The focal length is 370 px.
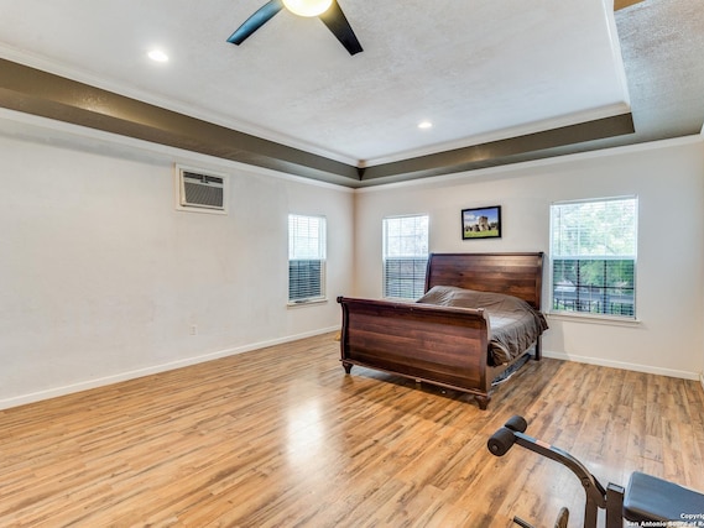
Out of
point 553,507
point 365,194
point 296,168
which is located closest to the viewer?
point 553,507

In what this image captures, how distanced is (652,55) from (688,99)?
1096 millimetres

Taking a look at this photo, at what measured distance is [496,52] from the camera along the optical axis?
114 inches

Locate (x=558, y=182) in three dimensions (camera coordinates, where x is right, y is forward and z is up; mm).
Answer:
(2610, 4857, 1038)

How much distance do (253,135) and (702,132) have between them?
4.78m

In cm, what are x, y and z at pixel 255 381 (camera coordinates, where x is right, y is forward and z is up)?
(-103, 390, -124)

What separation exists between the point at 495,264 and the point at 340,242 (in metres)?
2.62

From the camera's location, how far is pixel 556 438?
111 inches

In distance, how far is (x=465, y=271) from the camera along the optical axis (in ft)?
17.9

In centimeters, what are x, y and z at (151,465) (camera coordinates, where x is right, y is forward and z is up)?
(-128, 233, -129)

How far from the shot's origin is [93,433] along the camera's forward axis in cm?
273

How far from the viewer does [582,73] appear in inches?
127

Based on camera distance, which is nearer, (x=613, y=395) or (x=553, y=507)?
(x=553, y=507)

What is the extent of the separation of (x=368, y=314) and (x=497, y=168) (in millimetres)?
2943

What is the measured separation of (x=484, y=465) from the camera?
239 cm

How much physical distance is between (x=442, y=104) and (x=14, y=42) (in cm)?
359

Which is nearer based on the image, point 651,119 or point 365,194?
point 651,119

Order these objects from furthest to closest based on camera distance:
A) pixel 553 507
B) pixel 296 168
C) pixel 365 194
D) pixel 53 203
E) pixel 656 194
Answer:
pixel 365 194, pixel 296 168, pixel 656 194, pixel 53 203, pixel 553 507

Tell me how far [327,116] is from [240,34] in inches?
74.5

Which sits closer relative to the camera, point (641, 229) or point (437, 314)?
point (437, 314)

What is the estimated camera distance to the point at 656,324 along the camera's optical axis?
429cm

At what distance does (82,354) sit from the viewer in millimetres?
3595

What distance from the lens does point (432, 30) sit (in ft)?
8.47
